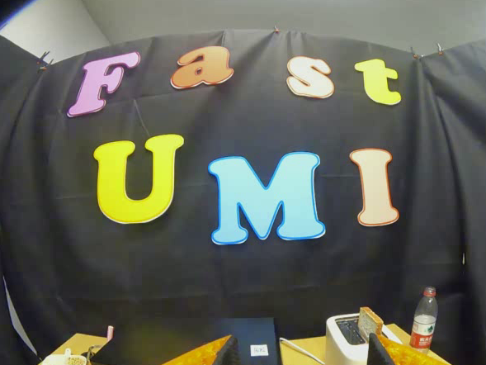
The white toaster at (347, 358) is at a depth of 347 mm.
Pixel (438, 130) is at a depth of 923 mm.
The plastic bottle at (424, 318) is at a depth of 469 mm.
